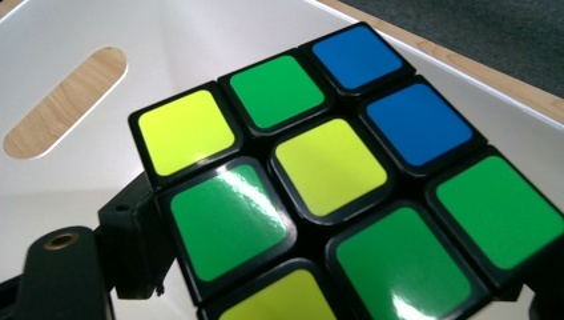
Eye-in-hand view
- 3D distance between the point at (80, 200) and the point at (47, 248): 17.2 centimetres.
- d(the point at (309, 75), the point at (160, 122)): 4.2 centimetres.
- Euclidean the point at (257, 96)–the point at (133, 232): 4.6 centimetres.
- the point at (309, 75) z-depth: 8.0 centimetres.
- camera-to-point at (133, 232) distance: 7.0 centimetres.
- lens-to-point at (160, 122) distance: 7.4 centimetres.
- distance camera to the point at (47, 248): 6.4 centimetres.
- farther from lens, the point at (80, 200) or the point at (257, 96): The point at (80, 200).
